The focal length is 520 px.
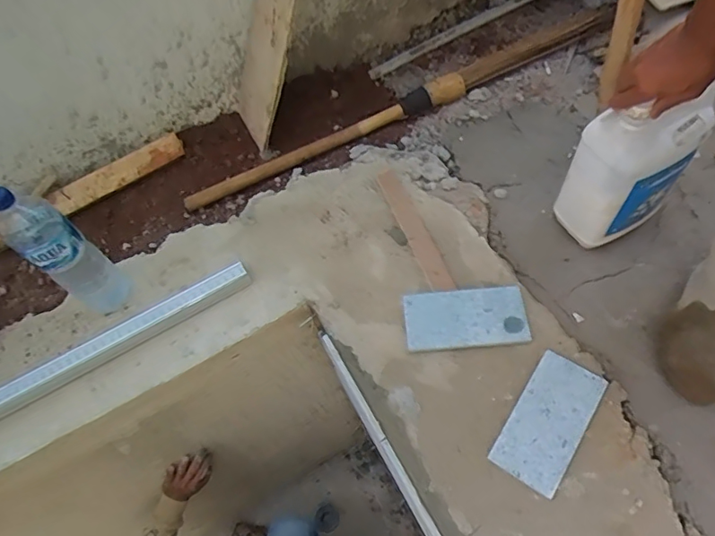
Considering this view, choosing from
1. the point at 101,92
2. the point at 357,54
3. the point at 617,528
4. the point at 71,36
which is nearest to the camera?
the point at 617,528

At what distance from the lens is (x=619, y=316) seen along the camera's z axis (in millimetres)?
893

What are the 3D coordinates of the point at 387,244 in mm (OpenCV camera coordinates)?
(56, -45, 970)

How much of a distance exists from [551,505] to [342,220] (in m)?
0.59

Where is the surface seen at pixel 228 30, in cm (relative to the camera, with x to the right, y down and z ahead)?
(-25.9, -47.7, 103.5)

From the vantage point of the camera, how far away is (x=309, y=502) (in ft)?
5.86

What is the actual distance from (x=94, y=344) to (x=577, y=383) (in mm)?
800

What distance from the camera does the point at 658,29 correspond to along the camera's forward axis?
1.05m

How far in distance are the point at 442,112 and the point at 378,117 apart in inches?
6.13

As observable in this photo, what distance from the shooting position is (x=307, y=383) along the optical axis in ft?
4.06

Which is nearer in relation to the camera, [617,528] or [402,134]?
[617,528]

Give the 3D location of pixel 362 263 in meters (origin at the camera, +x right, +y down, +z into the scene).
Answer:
(0.010, -0.008, 0.957)

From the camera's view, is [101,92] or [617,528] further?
[101,92]

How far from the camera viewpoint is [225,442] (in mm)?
1219

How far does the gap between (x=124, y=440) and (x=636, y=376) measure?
0.91 m

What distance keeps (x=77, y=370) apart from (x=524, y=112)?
102.6 centimetres

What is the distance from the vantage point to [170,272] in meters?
1.01

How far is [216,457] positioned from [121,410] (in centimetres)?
41.3

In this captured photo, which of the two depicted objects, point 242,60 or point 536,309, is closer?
point 536,309

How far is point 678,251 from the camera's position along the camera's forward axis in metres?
0.93

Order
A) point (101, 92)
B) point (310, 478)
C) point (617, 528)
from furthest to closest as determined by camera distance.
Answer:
point (310, 478), point (101, 92), point (617, 528)

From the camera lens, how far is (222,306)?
946 millimetres

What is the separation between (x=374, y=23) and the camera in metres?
1.19
